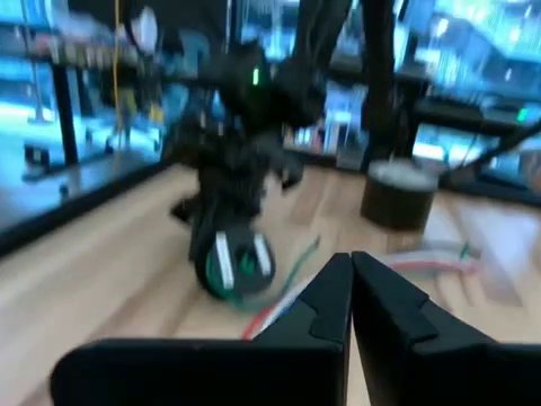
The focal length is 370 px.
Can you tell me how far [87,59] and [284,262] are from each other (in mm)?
2343

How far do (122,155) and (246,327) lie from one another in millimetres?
3399

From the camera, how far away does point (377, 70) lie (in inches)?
23.43

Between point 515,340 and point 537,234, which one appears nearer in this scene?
point 515,340

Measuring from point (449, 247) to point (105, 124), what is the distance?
12.906 ft

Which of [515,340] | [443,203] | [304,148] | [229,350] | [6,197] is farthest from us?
[6,197]

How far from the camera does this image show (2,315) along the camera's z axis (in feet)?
1.06

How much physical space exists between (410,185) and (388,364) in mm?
464

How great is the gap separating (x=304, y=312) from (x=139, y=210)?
19.35 inches

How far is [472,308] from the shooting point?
365 mm

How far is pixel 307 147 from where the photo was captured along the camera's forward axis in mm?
833

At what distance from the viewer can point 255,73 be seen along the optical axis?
14.89 inches

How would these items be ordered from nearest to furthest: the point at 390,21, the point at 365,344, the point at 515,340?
1. the point at 365,344
2. the point at 515,340
3. the point at 390,21

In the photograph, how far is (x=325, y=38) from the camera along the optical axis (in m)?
0.45

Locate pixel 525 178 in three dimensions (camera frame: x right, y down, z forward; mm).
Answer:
(571, -55, 755)

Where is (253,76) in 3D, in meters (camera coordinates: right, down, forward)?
(-0.017, -0.129, 0.377)

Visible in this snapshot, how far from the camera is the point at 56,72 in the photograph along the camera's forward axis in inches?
110.62

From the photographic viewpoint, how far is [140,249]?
1.407ft

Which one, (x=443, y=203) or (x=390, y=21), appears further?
(x=443, y=203)

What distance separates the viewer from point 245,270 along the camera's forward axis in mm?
341

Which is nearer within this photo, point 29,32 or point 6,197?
point 6,197

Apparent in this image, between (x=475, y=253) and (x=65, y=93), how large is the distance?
10.369ft

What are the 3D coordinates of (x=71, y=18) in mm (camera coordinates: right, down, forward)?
(-1351, -1263, 2651)
